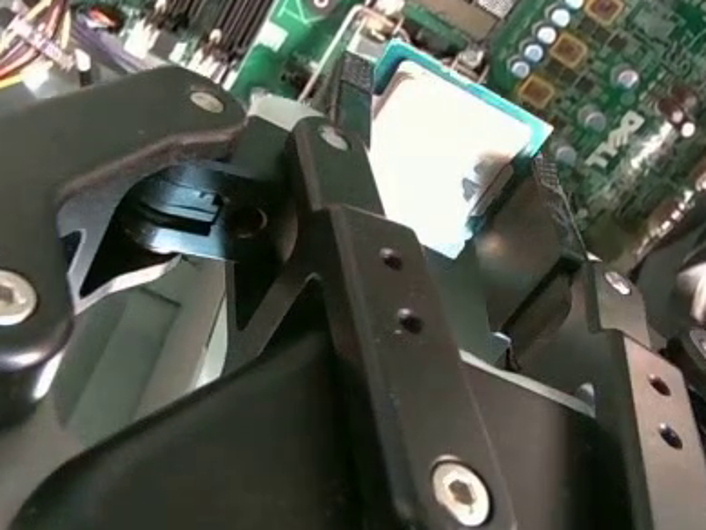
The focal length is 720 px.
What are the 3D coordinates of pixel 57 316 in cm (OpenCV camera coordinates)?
(-2.7, 0.5, 6.8)

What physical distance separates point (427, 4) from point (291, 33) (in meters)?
0.049

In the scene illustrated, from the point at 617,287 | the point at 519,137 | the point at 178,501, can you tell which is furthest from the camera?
the point at 519,137

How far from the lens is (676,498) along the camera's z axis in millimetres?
79

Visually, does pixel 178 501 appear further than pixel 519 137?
No

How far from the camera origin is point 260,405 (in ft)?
0.240

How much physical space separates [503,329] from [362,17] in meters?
0.145

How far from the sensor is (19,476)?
6.5cm

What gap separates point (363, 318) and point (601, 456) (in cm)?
3.5

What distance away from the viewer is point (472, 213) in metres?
0.153

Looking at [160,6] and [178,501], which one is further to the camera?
[160,6]

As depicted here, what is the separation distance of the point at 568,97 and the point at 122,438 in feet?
0.746

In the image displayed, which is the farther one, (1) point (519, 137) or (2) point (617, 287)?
(1) point (519, 137)

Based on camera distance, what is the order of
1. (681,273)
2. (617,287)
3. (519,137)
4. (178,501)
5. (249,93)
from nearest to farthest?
(178,501) < (617,287) < (519,137) < (681,273) < (249,93)

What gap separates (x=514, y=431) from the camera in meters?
0.085

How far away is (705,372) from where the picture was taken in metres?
0.112

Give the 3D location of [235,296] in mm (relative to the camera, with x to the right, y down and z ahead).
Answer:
(-17, 5, 109)

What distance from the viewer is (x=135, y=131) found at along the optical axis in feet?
0.305

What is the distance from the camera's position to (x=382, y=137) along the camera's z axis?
14.2cm

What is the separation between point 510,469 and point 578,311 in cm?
4.3

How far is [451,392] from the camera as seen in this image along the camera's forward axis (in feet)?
0.246

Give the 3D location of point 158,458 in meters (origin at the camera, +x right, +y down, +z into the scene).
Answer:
(-0.017, 0.017, 0.064)

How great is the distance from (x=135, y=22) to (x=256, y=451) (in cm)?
20.4
